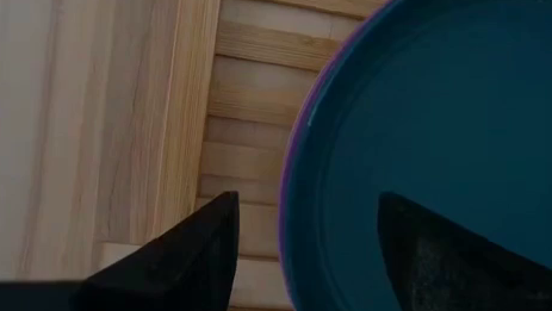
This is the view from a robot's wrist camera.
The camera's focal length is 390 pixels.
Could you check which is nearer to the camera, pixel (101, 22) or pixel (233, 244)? pixel (233, 244)
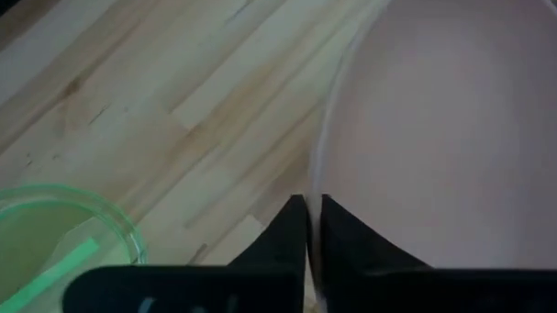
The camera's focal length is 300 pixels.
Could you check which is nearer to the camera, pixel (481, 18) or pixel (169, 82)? pixel (481, 18)
